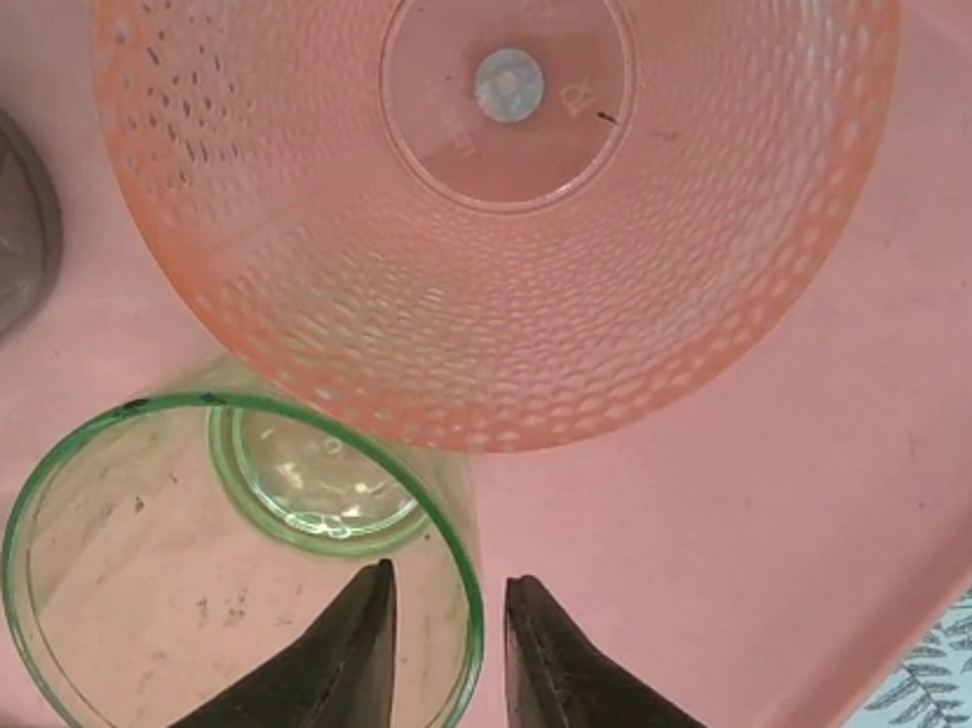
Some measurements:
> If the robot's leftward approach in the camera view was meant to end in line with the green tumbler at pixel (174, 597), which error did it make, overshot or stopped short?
stopped short
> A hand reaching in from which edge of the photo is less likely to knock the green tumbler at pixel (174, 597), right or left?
right
